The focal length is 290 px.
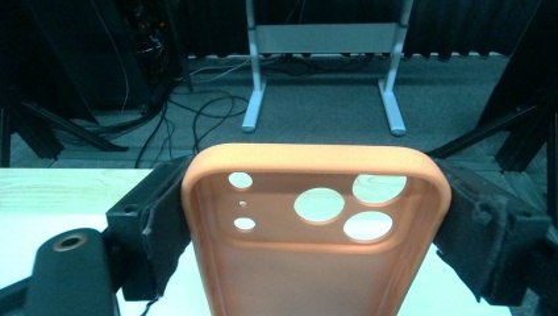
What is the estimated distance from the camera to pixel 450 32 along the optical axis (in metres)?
1.851

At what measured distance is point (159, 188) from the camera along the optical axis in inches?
2.88

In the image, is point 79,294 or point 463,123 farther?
point 463,123

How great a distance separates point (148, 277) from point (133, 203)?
0.018 m

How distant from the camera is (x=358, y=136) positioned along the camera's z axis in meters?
1.416

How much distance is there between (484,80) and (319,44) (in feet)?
3.522

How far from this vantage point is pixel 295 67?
1.942 m

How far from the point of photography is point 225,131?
4.888 ft

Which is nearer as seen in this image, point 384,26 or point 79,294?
point 79,294

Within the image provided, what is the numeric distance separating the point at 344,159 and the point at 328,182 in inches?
0.46

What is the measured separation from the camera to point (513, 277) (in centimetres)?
6.5

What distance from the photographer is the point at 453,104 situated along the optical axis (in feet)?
5.142

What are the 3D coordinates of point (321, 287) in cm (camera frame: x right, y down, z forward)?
(1.6, 4.8, 10.5)

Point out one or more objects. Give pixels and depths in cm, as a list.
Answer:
- orange phone case [309,231]: 9.2 cm

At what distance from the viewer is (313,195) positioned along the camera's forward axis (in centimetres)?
37.6

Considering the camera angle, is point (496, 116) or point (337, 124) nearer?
point (496, 116)

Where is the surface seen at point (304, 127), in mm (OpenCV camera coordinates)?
(135, -157, 1486)

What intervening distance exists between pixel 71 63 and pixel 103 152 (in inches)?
16.52
